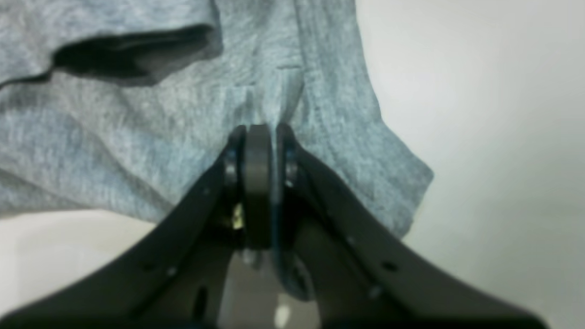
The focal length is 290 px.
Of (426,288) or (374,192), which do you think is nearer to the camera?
(426,288)

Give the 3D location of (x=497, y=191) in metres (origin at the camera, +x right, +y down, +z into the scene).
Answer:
(0.088, 0.012, 0.127)

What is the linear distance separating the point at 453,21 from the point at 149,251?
137mm

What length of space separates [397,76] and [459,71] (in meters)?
0.027

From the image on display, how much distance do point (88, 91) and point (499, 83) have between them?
0.165 meters

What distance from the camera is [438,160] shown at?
124mm

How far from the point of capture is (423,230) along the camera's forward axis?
4.96 inches

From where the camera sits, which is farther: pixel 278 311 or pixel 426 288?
pixel 278 311

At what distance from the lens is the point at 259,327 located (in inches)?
4.95

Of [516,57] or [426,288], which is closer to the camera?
[426,288]

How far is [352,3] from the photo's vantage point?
0.117 m

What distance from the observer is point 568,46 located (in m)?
0.124

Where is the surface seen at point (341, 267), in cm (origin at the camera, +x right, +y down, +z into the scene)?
(1.1, 2.3, 6.6)

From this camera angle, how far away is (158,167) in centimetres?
10.8

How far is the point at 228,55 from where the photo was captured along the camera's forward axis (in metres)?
0.116

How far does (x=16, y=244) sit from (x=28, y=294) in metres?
0.021

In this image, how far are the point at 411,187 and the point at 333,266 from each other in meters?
0.063

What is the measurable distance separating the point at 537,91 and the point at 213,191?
138 millimetres

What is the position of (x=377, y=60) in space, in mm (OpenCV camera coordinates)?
(34, -42, 119)

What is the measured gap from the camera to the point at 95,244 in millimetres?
117

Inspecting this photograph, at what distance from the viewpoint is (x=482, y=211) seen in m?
0.127
